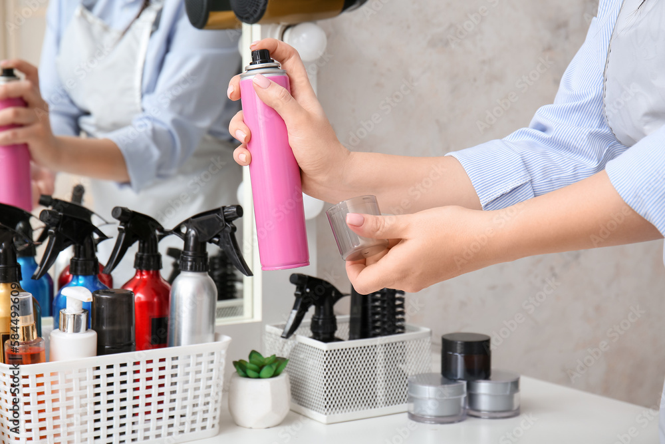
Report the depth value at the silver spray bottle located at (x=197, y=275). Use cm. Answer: around 107.4 cm
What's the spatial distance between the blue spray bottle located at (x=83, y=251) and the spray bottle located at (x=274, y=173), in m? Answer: around 0.261 m
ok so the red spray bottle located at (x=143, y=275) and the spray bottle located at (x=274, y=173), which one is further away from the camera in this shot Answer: the red spray bottle
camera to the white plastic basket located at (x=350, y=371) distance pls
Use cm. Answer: around 115.6 cm
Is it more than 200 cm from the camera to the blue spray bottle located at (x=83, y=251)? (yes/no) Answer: no
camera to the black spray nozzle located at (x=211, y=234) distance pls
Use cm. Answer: around 108.5 cm
